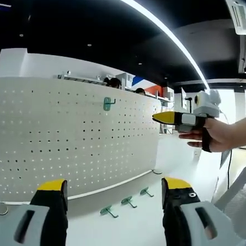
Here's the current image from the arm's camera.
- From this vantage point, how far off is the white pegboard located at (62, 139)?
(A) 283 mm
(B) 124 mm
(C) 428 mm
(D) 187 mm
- A
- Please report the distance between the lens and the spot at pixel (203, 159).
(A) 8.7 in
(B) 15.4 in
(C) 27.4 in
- C
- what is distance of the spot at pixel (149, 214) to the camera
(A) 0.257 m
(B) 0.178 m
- A
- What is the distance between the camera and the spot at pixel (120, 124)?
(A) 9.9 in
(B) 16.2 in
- B
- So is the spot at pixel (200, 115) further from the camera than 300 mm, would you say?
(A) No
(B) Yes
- A
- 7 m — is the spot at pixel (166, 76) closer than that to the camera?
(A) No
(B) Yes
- B
